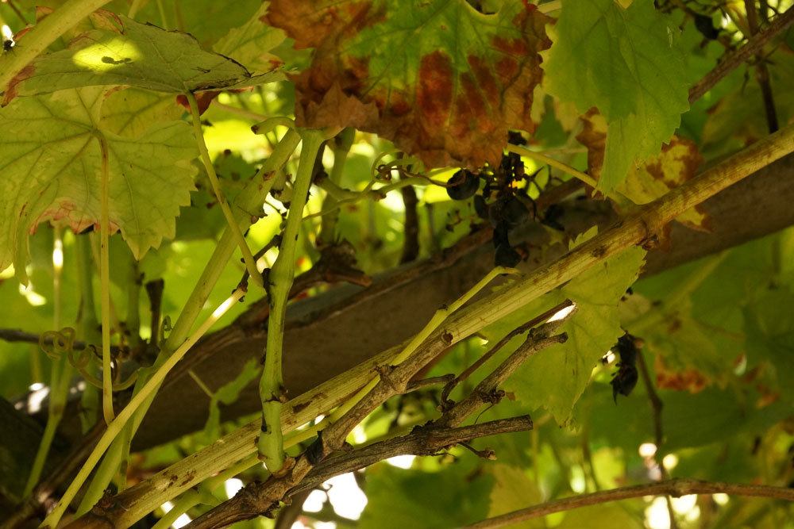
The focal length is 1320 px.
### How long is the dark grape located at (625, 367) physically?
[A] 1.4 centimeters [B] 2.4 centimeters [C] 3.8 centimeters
[C]

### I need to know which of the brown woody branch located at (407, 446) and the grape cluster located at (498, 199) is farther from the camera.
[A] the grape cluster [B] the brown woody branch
[A]

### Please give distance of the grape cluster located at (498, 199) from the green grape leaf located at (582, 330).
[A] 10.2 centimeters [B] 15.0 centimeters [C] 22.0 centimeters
[A]

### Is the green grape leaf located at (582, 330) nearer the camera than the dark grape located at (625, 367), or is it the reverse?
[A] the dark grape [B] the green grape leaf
[B]

